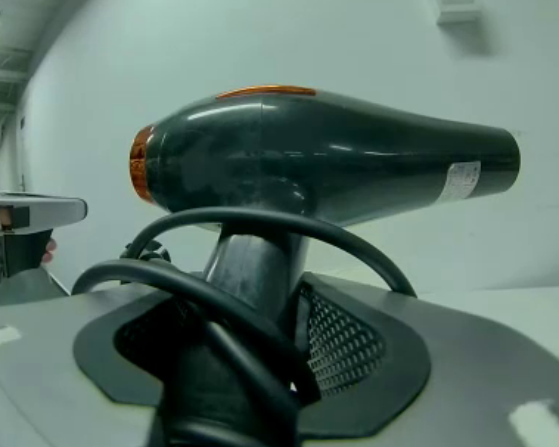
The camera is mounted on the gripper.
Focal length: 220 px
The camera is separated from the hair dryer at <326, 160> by 9.9 centimetres.
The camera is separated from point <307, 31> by 35.6 centimetres.
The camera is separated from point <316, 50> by 36.6 centimetres.
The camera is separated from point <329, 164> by 10.0 centimetres.
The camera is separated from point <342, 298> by 8.9 centimetres.
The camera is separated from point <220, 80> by 46.1 centimetres.
